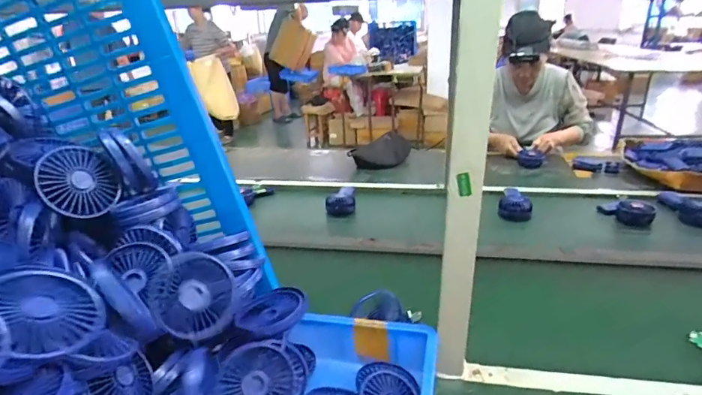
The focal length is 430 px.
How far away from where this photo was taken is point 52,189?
472 mm

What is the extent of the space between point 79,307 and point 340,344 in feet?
1.230

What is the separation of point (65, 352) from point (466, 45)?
465 mm

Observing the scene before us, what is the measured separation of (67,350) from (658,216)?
128.0 cm

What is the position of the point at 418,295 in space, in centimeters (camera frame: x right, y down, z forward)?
(18.5, 26.7, 117.2)

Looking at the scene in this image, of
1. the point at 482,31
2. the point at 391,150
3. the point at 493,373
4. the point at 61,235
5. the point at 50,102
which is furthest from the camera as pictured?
the point at 391,150

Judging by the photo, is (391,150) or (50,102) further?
(391,150)

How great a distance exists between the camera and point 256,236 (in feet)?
1.967

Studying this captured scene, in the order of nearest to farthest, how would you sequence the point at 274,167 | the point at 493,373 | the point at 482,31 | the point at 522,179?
the point at 482,31, the point at 493,373, the point at 522,179, the point at 274,167

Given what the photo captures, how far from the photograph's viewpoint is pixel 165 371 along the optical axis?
0.491 metres

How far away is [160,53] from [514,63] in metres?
1.413

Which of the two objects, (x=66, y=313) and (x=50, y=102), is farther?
(x=50, y=102)

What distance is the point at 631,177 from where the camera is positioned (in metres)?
1.440

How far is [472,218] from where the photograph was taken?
1.728 feet

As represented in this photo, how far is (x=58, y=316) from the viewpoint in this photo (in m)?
0.342

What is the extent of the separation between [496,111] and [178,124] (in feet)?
4.973

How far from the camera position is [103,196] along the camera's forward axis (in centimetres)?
51.1

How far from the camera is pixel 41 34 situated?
53.1 centimetres

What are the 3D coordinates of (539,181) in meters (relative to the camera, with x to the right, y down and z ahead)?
(0.603, -0.052, 1.374)

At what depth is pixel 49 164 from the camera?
1.559 feet

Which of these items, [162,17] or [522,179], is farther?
[522,179]

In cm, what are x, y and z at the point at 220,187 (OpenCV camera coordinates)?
(-17.4, -1.4, 57.5)

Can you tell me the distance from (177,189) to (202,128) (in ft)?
0.285
